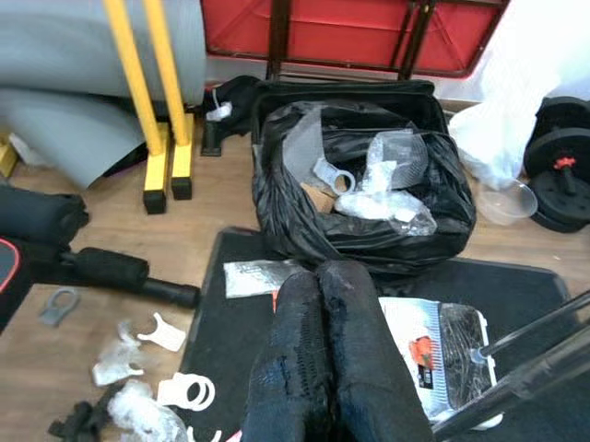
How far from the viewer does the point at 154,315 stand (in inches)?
31.79

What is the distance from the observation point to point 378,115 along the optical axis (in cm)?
87.8

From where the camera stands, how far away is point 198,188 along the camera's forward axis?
1035 mm

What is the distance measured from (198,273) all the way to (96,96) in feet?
1.75

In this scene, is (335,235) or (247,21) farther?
(247,21)

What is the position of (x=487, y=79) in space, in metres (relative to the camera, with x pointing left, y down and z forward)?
(-0.561, -0.421, 1.124)

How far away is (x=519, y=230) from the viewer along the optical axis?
1050 mm

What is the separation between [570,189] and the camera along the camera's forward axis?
1043mm

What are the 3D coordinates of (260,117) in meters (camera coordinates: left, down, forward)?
(0.093, -0.233, 0.854)

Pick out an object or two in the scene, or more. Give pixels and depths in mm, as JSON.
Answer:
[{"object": "bag", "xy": [360, 197], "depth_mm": 855}]

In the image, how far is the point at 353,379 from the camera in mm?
63

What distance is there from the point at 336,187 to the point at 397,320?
335mm

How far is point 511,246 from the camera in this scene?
1012mm

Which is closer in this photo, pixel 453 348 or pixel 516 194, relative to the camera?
pixel 453 348

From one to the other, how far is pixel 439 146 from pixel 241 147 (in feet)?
1.92

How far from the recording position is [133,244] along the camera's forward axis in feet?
2.99

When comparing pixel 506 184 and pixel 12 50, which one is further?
pixel 506 184

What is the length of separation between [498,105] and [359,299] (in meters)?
1.19
